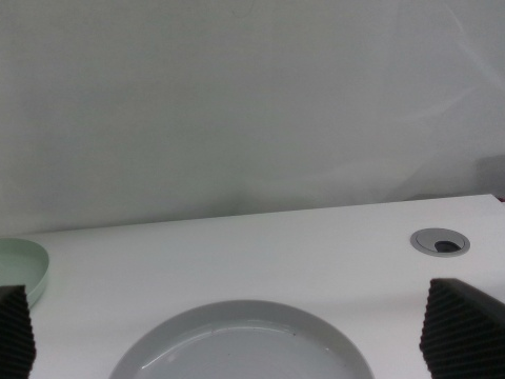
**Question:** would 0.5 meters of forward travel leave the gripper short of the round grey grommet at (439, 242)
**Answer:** no

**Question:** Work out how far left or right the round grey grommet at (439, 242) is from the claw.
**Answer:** 0.23 meters to the right or so.

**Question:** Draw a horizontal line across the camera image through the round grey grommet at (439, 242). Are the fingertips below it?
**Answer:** Yes.

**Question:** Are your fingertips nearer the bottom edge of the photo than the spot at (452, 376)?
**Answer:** No.

